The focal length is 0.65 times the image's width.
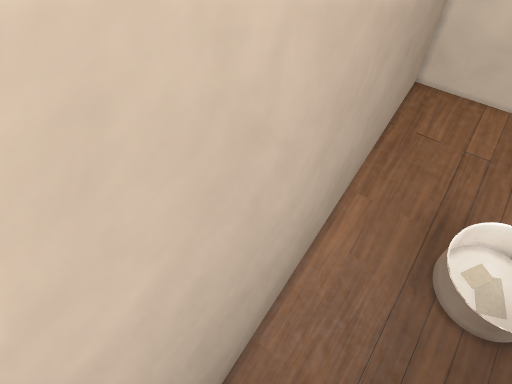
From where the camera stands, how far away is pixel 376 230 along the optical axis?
185.2 centimetres

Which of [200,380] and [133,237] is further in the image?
[200,380]

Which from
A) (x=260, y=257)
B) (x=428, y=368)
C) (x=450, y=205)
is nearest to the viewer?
(x=260, y=257)

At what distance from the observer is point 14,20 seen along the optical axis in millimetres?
246

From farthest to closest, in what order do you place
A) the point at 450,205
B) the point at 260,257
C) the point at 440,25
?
the point at 440,25, the point at 450,205, the point at 260,257

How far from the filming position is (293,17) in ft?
1.906

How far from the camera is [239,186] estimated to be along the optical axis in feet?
2.323

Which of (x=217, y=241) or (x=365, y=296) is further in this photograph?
(x=365, y=296)

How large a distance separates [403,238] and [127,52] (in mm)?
1784

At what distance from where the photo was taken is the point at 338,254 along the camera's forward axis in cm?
179.1

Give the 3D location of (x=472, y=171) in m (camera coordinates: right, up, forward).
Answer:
(1.292, 0.122, 2.020)

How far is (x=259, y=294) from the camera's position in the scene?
1327 millimetres

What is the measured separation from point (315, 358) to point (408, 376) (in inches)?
15.71

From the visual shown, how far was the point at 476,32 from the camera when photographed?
2030 mm

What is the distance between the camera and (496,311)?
1.573m

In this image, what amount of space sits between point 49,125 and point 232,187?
0.406 metres

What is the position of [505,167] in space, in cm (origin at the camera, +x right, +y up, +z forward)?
(148.9, 14.6, 202.0)

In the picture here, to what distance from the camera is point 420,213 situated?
1.890 meters

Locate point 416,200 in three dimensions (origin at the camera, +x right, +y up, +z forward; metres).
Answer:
(0.919, -0.049, 1.938)

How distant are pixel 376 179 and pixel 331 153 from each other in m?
0.880

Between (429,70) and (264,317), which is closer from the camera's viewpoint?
(264,317)

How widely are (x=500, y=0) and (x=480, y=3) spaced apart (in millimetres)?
94

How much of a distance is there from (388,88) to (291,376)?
1.430 meters
